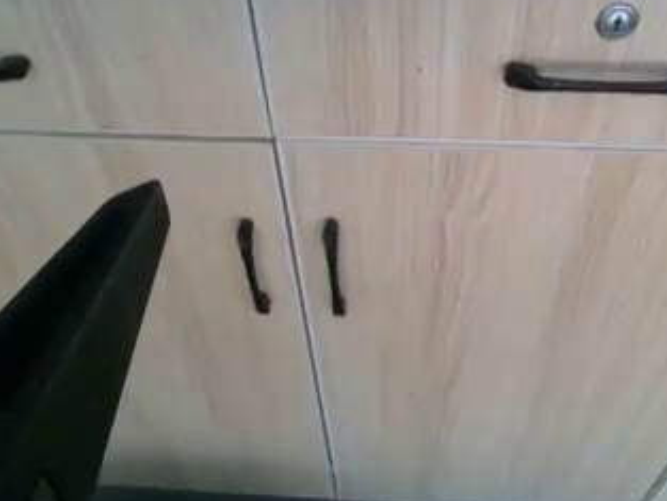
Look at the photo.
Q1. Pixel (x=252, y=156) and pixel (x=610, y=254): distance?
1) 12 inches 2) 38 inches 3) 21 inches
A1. 1

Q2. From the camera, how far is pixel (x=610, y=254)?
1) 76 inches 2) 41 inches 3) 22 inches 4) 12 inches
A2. 3

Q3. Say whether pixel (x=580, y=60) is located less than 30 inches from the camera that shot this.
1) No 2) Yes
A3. 2

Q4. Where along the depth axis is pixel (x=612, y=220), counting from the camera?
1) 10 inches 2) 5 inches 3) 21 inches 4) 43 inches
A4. 3

